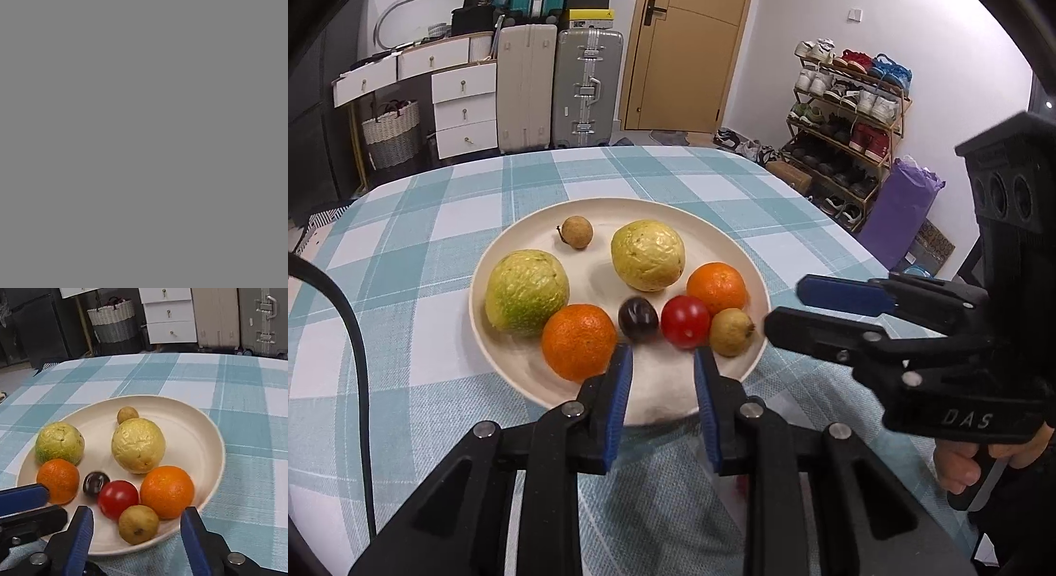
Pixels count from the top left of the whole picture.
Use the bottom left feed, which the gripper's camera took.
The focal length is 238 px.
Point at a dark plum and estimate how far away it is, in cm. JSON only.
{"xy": [95, 483], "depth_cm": 19.4}
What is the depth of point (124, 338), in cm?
159.6
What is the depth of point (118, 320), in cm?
148.9
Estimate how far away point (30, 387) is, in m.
0.466
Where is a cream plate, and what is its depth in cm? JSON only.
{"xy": [202, 428], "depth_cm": 22.4}
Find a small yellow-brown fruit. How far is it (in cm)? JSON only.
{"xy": [138, 523], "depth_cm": 15.0}
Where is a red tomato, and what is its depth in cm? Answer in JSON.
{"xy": [118, 499], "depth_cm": 16.8}
